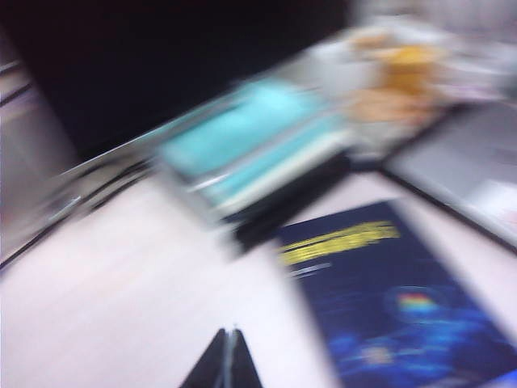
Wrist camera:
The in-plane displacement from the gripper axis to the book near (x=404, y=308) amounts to 170 millimetres right and 247 millimetres down.
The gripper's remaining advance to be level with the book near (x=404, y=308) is 251 millimetres.
